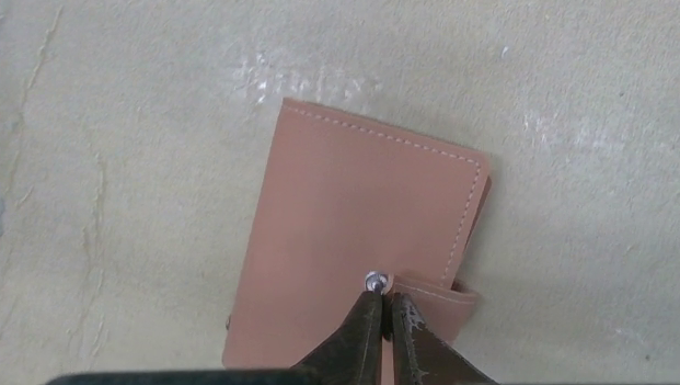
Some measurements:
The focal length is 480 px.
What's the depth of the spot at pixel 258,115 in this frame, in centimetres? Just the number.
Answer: 18.5
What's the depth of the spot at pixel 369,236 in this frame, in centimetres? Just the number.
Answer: 16.0
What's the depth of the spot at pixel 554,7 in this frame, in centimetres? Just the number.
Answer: 15.3
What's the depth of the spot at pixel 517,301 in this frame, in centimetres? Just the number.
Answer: 16.9
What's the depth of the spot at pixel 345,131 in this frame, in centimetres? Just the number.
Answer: 15.9
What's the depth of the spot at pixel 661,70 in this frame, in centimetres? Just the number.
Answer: 14.6
